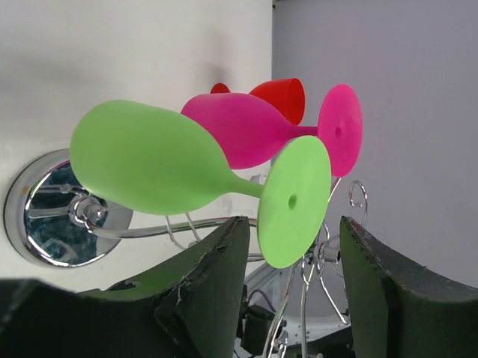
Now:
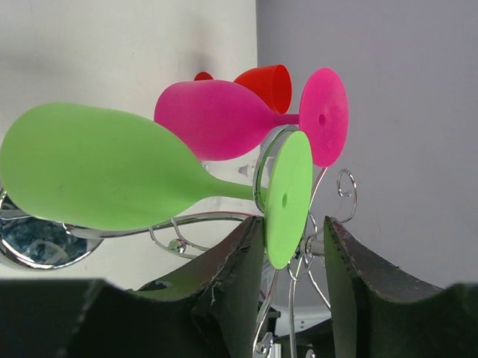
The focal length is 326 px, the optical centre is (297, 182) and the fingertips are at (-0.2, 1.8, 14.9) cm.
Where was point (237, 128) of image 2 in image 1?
[255, 138]
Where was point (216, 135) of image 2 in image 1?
[237, 144]
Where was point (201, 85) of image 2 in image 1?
[222, 97]
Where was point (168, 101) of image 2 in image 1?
[191, 112]
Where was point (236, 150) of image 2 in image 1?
[254, 159]
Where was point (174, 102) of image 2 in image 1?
[197, 113]
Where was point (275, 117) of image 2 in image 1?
[292, 128]
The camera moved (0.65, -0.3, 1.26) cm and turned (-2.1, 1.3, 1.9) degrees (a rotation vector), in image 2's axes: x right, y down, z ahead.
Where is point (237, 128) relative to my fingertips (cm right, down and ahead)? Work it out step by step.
Match in image 1: (255, 138)
Lens distortion: small
Corrected for the turn = (255, 138) rotated by (2.1, -1.3, -1.9) degrees = (246, 127)
Parallax in x = 246 - 237 = 9 px, too small to triangulate
Estimated depth ≈ 28.8 cm
Right of the camera = (x - centre x) × depth / focal length = (237 - 297) × 28.8 / 326 = -5.3 cm
Down from the camera = (y - centre y) × depth / focal length = (128 - 182) × 28.8 / 326 = -4.8 cm
From the fingertips = (right, down, depth) - fingertips = (-5.3, -4.8, 28.8) - (-0.2, 1.8, 14.9) = (-5.1, -6.6, 13.9) cm
Is that point where the fingertips would close? no
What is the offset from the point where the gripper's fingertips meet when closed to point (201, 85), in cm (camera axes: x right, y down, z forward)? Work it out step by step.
Match in image 1: (222, 97)
Lens distortion: small
Corrected for the turn = (222, 97) rotated by (2.1, -1.3, -1.9) degrees = (210, 86)
Parallax in x = 210 - 201 = 9 px, too small to triangulate
Estimated depth ≈ 30.7 cm
Right of the camera = (x - centre x) × depth / focal length = (201 - 297) × 30.7 / 326 = -9.0 cm
Down from the camera = (y - centre y) × depth / focal length = (85 - 182) × 30.7 / 326 = -9.1 cm
From the fingertips = (right, down, depth) - fingertips = (-9.0, -9.1, 30.7) - (-0.2, 1.8, 14.9) = (-8.8, -10.9, 15.8) cm
Is that point where the fingertips would close? no
